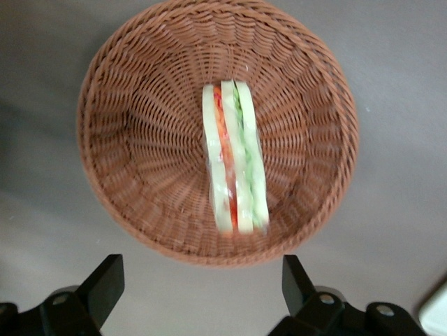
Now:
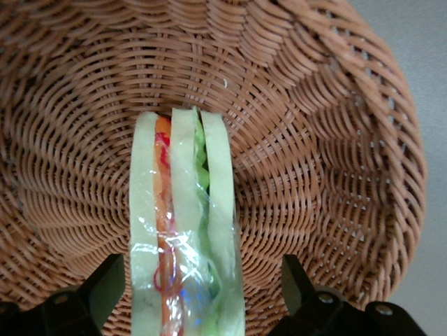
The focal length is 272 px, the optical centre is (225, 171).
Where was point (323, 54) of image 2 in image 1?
[292, 45]
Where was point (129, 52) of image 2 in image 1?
[196, 56]
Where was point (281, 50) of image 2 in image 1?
[273, 46]
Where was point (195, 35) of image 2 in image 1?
[229, 44]
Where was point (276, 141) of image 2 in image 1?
[277, 98]
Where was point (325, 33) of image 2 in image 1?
[290, 35]
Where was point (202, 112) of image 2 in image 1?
[236, 81]
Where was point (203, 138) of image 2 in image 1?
[238, 95]
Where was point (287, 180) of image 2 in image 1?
[286, 121]
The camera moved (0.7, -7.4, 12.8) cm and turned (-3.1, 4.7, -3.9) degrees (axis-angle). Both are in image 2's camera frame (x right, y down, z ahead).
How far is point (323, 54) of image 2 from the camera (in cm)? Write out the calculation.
In image 1: (292, 45)
Lens distortion: small
Without the rotation = (292, 45) rotated by (3.1, -4.7, 3.9) degrees = (279, 33)
Disparity in x = 279 - 323 = -44 px
Pixels from centre = 279 - 225 = 54 px
Depth = (focal length * move right - pixels from centre * move ahead) / disparity = (272 * 0.7 - 54 * 12.8) / (-44) = (190.4 - 691.2) / (-44) = -500.8 / (-44) = 11.4 cm
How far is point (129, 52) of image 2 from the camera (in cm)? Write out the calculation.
In image 1: (196, 56)
Lens distortion: small
Without the rotation = (196, 56) rotated by (3.1, -4.7, 3.9) degrees = (181, 34)
Disparity in x = 181 - 129 = 52 px
Pixels from centre = 181 - 225 = -44 px
Depth = (focal length * move right - pixels from centre * move ahead) / disparity = (272 * 0.7 - (-44) * 12.8) / 52 = (190.4 - (-563.2)) / 52 = 753.6 / 52 = 14.5 cm
